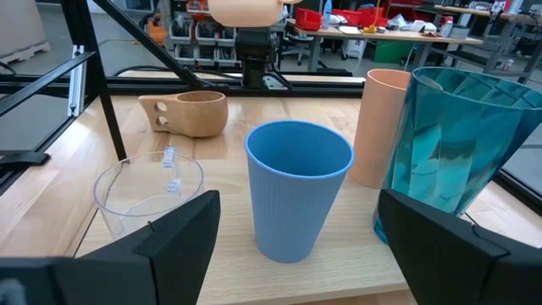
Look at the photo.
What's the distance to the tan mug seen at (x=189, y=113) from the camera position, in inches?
18.1 in
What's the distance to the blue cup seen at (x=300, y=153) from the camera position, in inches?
9.8 in
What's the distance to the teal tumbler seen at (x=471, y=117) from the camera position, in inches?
6.8 in
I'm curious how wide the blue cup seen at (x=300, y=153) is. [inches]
2.7 in
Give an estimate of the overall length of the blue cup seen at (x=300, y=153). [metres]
0.116 m
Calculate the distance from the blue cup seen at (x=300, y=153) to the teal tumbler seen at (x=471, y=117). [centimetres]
12.9 cm
